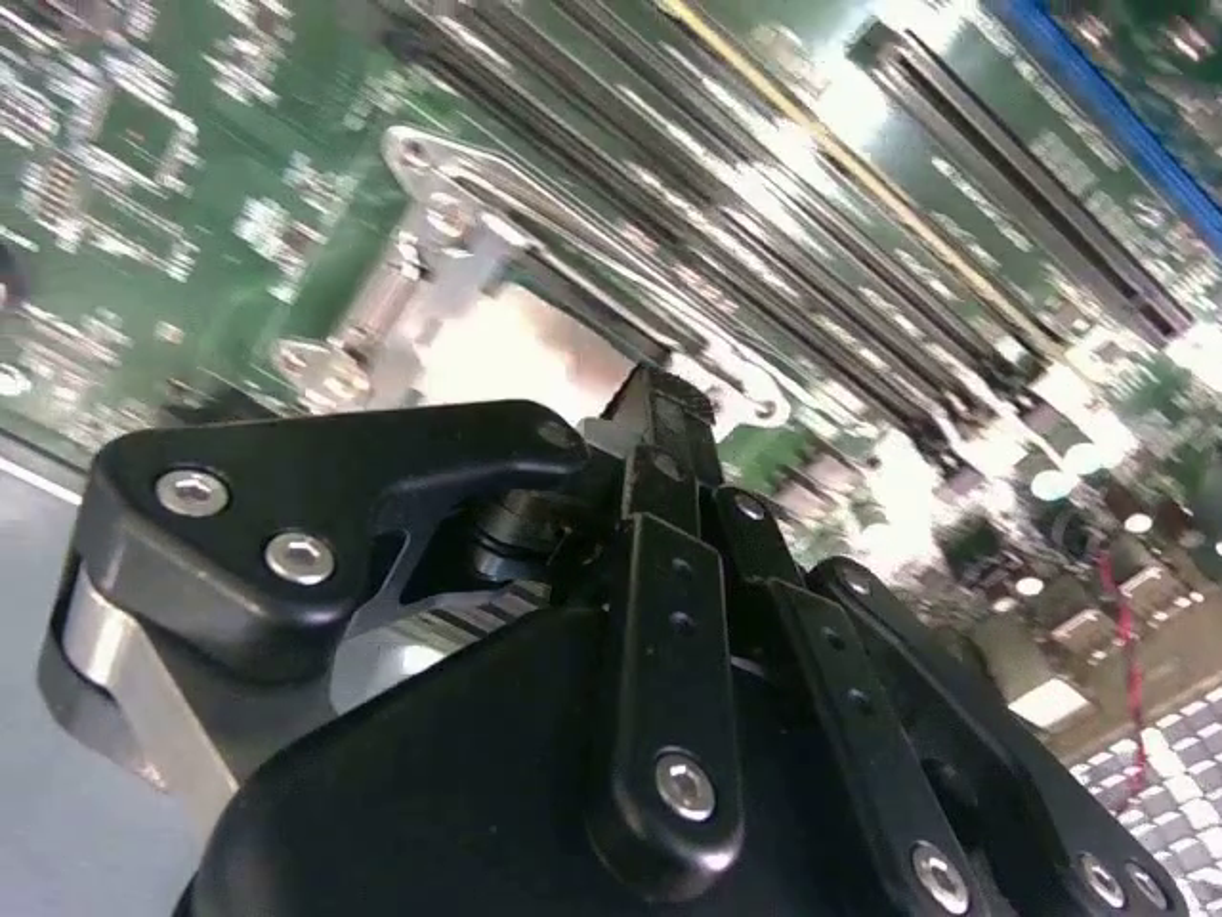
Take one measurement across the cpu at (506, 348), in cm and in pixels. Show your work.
True size: about 4.3 cm
Opposite edges: (436, 339), (633, 365)
Size in the image = sqrt((633 - 436)^2 + (365 - 339)^2) = 199 px
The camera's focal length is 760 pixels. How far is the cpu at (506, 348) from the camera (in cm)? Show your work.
Depth = focal length * true size / size in the image = 760 * 4.3 / 199 = 16.4 cm
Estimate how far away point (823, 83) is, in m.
0.141
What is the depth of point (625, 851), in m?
0.060
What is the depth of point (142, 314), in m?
0.170
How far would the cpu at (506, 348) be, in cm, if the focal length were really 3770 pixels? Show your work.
Depth = focal length * true size / size in the image = 3770 * 4.3 / 199 = 81.5 cm
